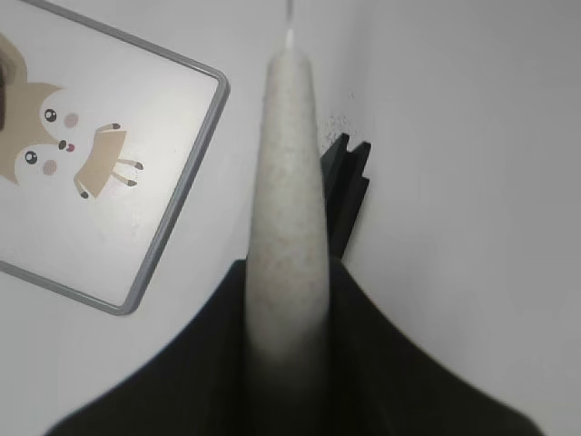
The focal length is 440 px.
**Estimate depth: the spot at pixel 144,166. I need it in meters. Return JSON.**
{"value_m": 0.396}

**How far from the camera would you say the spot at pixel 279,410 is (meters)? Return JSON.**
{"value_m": 0.088}

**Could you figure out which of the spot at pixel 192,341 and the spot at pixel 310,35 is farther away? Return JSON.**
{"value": "spot at pixel 310,35"}

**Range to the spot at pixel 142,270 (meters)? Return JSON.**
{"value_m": 0.390}

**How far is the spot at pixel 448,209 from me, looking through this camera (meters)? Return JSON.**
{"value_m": 0.417}

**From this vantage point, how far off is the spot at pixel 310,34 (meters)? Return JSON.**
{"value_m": 0.417}

